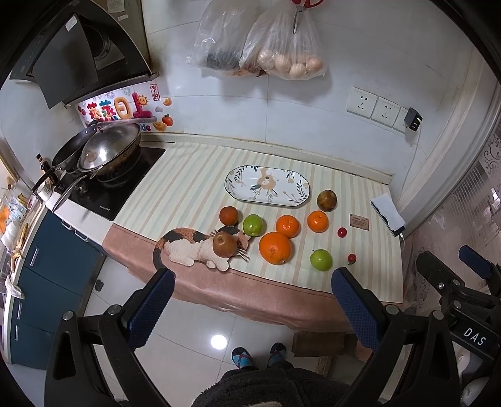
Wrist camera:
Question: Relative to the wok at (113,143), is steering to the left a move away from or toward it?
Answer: toward

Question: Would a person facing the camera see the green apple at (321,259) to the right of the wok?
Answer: no

